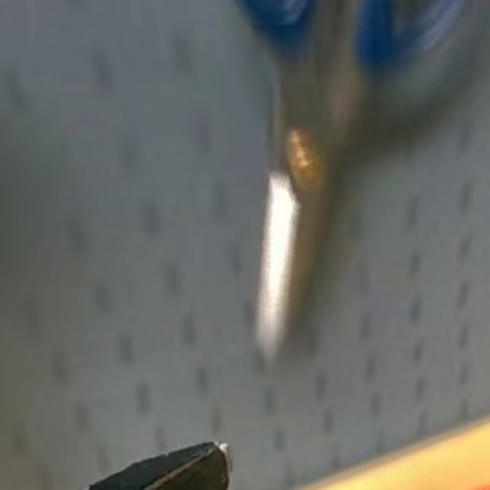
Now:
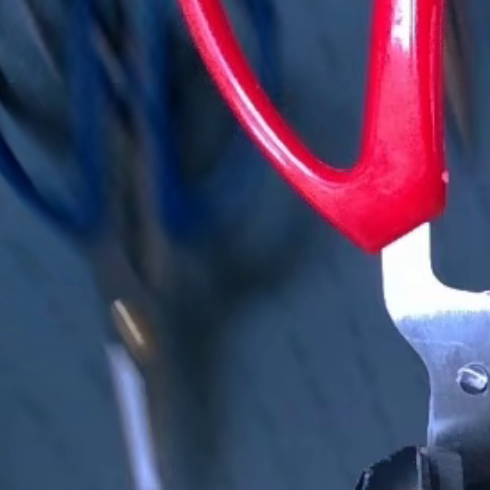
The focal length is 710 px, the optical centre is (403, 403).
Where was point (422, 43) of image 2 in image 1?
moved
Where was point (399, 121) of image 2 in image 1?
moved
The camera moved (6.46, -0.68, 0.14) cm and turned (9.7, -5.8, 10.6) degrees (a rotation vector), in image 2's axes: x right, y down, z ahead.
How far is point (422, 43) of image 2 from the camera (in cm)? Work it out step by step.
Match in image 1: it moved, so can't triangulate
Depth by eye ~ 8.8 cm
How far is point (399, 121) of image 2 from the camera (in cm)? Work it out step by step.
Match in image 1: it moved, so can't triangulate
Depth by eye ~ 9.0 cm
